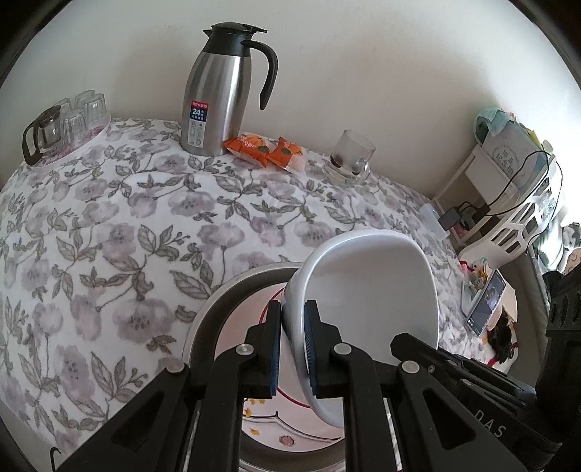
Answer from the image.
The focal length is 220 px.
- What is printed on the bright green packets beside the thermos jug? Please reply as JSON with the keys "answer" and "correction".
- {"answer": null, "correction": "The packets beside the thermos jug are orange, not green, and their print is not clear enough to read."}
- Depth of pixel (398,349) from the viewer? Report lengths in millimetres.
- 133 mm
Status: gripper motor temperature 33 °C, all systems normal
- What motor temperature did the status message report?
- 33 °C
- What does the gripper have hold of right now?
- A white bowl
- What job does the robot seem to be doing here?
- Stacking or unstacking dishes
